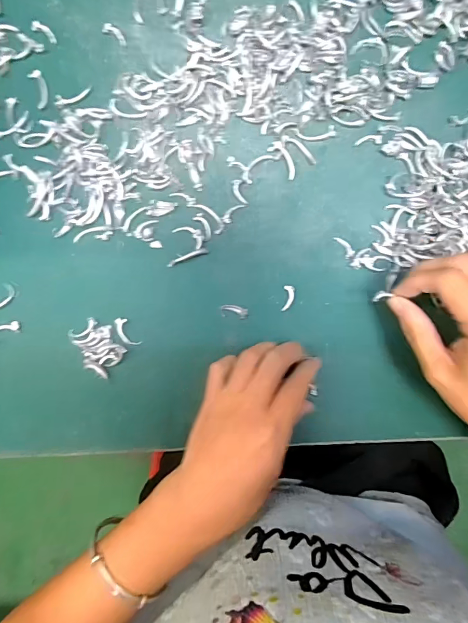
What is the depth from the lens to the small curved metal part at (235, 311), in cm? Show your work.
Edges: (221, 307), (248, 314)
Real span across the view ~ 2.1 cm
Span in pixels = sqrt((248 - 221)**2 + (314 - 307)**2) = 28 px
Focal length ~ 400 px
Depth = focal length * real span / span in pixels = 400 * 2.1 / 28 = 30.0 cm
